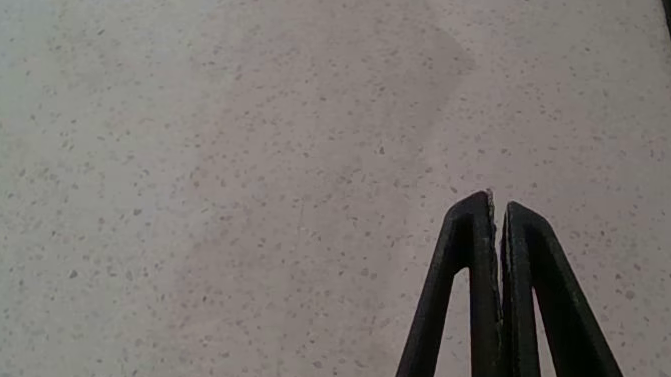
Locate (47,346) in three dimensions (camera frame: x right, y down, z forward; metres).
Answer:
(-0.143, 0.080, 0.341)

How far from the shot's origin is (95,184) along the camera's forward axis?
39.9 centimetres

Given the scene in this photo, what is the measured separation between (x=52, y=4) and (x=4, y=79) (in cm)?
7.5

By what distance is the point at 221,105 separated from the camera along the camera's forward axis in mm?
422

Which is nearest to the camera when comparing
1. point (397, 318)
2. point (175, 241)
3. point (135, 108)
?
point (397, 318)

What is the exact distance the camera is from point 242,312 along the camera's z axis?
333 mm

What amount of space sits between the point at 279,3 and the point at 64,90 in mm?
152

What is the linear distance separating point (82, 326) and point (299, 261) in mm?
114

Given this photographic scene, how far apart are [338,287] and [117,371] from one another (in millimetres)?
114

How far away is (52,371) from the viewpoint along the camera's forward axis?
0.332 meters

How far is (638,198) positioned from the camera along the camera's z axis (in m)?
0.336

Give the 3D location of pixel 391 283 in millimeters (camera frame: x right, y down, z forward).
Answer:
(29, 49, 329)

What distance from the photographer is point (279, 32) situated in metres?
0.457

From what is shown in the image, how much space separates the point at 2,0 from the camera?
1.702 ft

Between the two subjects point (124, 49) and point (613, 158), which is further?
point (124, 49)

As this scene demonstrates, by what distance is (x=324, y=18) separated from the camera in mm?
460

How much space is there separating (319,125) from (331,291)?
114 mm

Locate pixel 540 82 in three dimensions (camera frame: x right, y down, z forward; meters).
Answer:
(0.128, -0.066, 0.397)

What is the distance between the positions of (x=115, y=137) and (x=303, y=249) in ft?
0.485

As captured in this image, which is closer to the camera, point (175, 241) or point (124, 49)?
point (175, 241)

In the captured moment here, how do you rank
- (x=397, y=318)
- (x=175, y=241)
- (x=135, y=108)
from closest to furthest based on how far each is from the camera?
1. (x=397, y=318)
2. (x=175, y=241)
3. (x=135, y=108)

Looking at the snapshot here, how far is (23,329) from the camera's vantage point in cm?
35.0

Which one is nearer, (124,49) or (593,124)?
(593,124)
